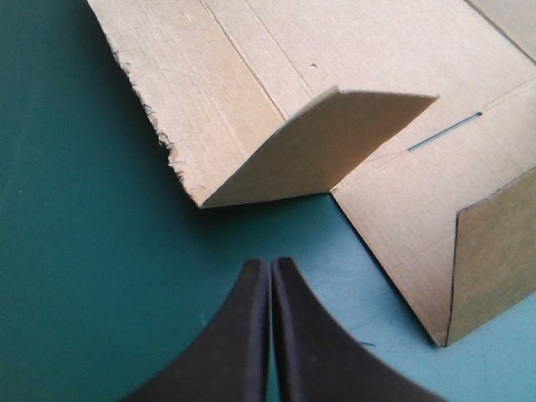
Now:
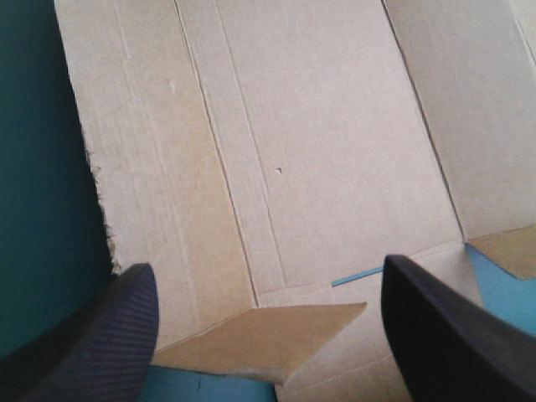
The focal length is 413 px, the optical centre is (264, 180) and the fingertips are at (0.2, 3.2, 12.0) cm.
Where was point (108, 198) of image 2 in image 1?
[142, 84]
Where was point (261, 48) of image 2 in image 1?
out of view
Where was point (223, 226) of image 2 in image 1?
[268, 118]
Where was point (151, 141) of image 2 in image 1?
[175, 49]
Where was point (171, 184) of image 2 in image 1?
[203, 80]
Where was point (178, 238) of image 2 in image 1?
[222, 119]
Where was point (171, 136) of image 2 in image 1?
[194, 48]
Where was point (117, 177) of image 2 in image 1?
[148, 71]
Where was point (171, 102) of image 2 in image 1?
[189, 26]
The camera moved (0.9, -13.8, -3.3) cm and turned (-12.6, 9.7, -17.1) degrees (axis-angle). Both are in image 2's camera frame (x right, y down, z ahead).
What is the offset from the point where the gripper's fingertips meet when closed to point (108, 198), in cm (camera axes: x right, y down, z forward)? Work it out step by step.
Same point in image 1: (142, 84)
Lens distortion: small
Without the rotation = (142, 84) rotated by (12.6, -9.7, 17.1) degrees = (101, -77)
Disparity in y = -77 - 198 = -275 px
Pixels from centre = -77 - 180 = -257 px
Depth = (focal length * move down - pixels from centre * move ahead) / disparity = (413 * (-13.8) - (-257) * (-3.3)) / (-275) = (-5699.4 - 848.1) / (-275) = -6547.5 / (-275) = 23.8 cm
Right of the camera = (x - centre x) * depth / focal length = (108 - 264) * 23.8 / 413 = -9.0 cm
Down from the camera = (y - centre y) * depth / focal length = (198 - 180) * 23.8 / 413 = 1.0 cm
From the fingertips = (right, down, depth) - fingertips = (-9.0, 1.0, 23.8) - (0.2, 3.2, 12.0) = (-9.2, -2.2, 11.8) cm
Between the fingers? no
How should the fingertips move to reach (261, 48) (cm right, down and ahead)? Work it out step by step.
Same point in image 1: out of view, so can't triangulate
Estimated depth ≈ 34.2 cm
Right of the camera = (x - centre x) * depth / focal length = (261 - 264) * 34.2 / 413 = -0.2 cm
Down from the camera = (y - centre y) * depth / focal length = (48 - 180) * 34.2 / 413 = -10.9 cm
From the fingertips = (right, down, depth) - fingertips = (-0.2, -10.9, 34.2) - (0.2, 3.2, 12.0) = (-0.4, -14.1, 22.2) cm
Between the fingers? no
